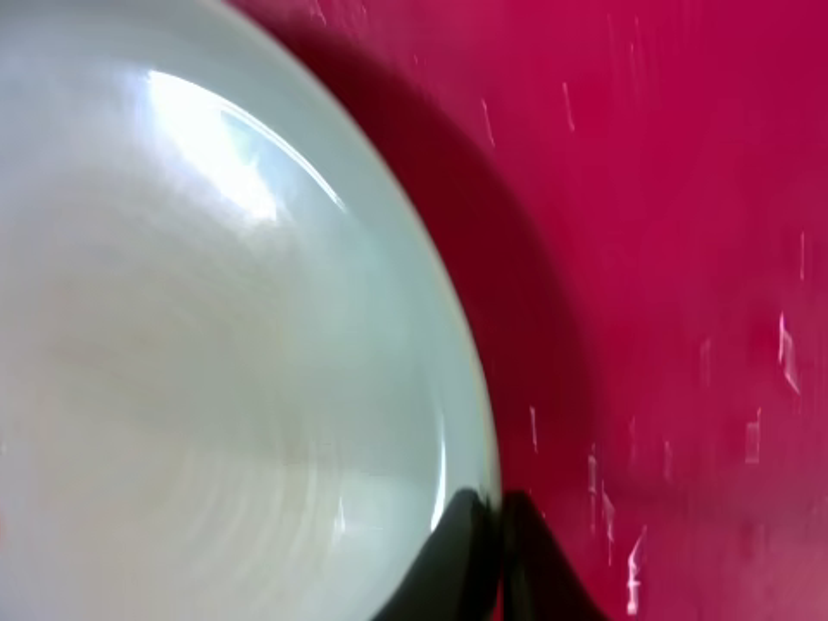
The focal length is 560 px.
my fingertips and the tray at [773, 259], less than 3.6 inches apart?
Yes

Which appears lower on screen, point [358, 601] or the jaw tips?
Point [358, 601]

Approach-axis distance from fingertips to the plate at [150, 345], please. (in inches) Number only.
1.3

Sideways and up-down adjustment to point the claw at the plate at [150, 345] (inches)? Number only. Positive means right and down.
-2.9, -0.6

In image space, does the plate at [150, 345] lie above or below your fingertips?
Above

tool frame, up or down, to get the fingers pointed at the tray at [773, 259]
up

